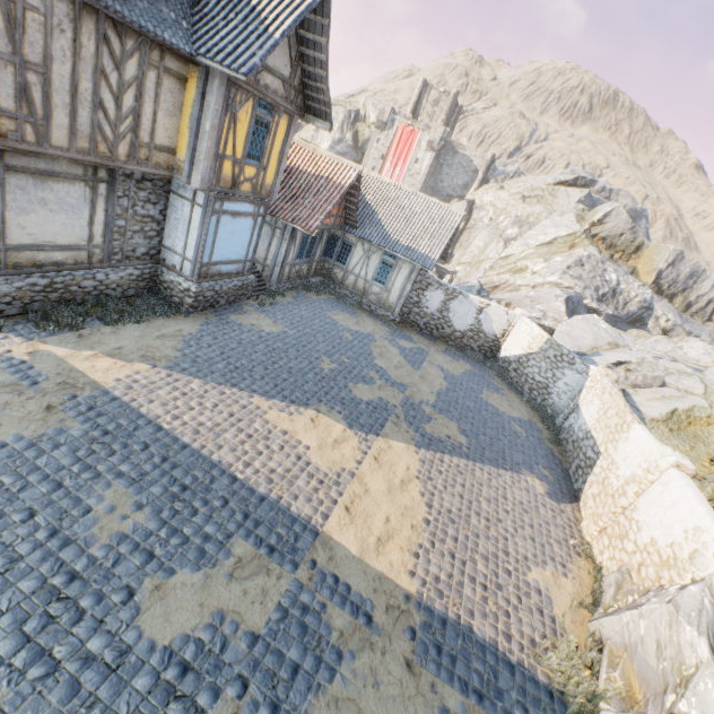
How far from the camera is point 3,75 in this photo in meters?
6.48

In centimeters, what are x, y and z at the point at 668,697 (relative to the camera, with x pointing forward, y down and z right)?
(567, 533, 487)

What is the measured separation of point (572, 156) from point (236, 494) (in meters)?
90.4

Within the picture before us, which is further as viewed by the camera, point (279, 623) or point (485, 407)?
point (485, 407)

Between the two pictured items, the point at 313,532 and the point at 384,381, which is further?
the point at 384,381

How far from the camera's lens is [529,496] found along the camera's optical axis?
10.8 metres

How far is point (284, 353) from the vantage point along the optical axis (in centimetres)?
1249

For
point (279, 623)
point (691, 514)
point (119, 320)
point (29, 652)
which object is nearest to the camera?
point (29, 652)

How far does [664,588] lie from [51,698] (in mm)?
9974

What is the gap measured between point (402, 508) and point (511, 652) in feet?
10.2

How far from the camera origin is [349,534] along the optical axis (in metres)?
7.29

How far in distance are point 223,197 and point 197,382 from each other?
19.5 feet

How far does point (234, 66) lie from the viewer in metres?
8.61

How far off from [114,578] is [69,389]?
4438 millimetres

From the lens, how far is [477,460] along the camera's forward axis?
11384 millimetres

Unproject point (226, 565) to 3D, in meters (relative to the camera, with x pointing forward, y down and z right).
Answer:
(5.91, 3.40, -2.13)

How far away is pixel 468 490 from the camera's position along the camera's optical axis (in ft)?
32.5

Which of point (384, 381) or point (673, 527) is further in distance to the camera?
point (384, 381)

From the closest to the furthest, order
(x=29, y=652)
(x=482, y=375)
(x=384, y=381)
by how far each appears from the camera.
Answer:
1. (x=29, y=652)
2. (x=384, y=381)
3. (x=482, y=375)

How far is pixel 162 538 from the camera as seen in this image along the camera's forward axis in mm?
5885

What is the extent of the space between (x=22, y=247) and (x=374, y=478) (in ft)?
33.0

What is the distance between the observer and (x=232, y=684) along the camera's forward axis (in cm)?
470

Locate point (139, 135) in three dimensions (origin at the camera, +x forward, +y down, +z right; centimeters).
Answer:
(906, -557, -546)
